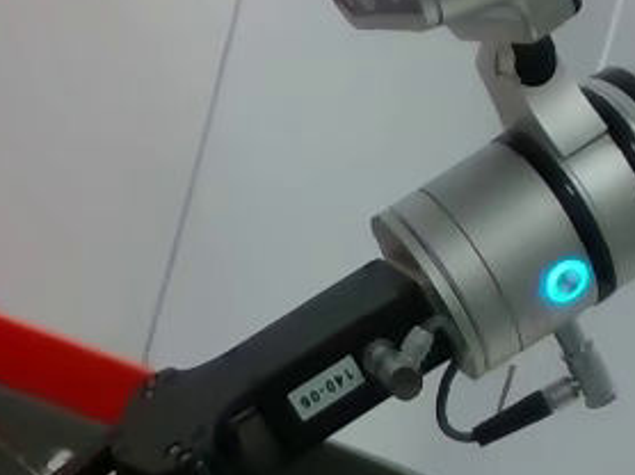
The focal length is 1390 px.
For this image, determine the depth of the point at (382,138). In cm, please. About 79.5 cm from the camera.
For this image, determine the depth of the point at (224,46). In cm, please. Roughly 66.7 cm from the viewpoint.
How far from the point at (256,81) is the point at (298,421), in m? Around 0.308 m.
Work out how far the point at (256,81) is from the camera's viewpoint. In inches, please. Depth: 27.2 in.
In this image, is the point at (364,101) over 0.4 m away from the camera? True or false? True
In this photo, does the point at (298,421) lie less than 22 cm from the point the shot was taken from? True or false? False
